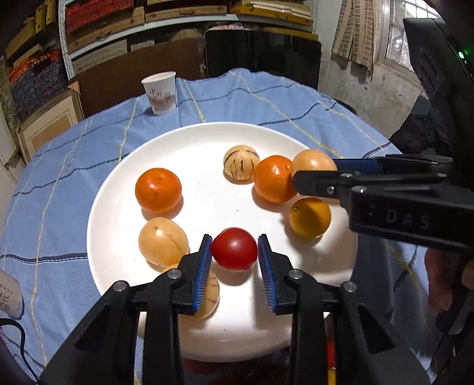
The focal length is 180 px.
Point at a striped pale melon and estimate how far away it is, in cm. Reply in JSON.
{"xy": [241, 164], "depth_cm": 18.4}
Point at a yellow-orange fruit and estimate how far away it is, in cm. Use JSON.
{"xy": [310, 217], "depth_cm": 13.6}
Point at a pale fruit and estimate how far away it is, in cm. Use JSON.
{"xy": [163, 241], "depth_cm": 12.0}
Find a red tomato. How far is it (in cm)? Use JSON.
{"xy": [234, 248], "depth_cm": 10.7}
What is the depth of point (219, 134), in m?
0.232
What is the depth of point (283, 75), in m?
1.146
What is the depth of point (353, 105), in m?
1.137
